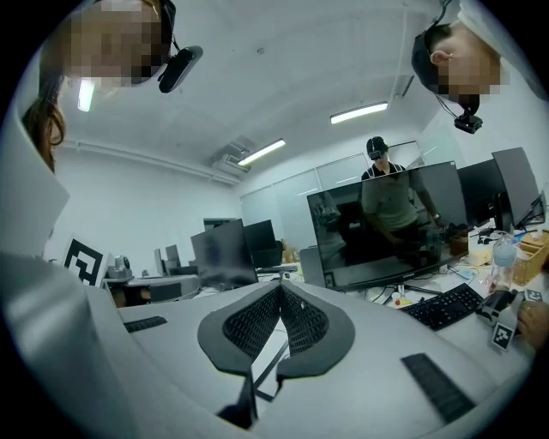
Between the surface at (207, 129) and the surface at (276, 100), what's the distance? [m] 1.58
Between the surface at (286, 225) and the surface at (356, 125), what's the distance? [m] 3.02
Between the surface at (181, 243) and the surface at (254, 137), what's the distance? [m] 3.04
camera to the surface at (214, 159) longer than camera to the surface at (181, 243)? yes
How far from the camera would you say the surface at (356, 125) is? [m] 2.44
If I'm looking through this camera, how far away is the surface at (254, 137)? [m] 2.97
